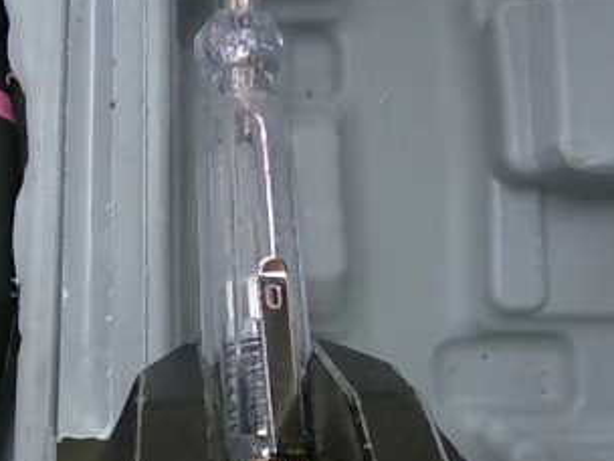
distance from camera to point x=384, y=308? 4.8in
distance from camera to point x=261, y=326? 4.0in
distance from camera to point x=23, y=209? 4.5in
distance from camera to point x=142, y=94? 4.7in
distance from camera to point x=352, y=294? 4.8in
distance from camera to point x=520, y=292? 4.9in
